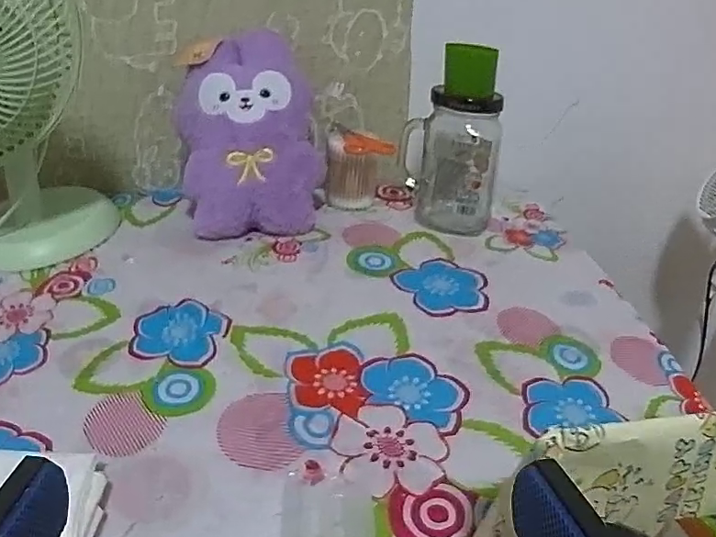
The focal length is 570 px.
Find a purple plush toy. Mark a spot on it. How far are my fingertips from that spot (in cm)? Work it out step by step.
Where the fingertips would meet: pixel (293, 462), depth ≈ 12.9 cm
Purple plush toy: pixel (244, 109), depth ≈ 52.2 cm
Forward = object depth − fingertip depth = 52.2 − 12.9 = 39.3 cm
Right of the fingertips ≈ -4.3 cm
Down from the fingertips ≈ -22.6 cm
Distance = √(forward² + right² + down²) = √(39.3² + (-4.3)² + (-22.6)²) = 45.5 cm
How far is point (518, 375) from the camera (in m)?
0.372
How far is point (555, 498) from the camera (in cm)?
9.4
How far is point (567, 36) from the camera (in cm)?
57.5
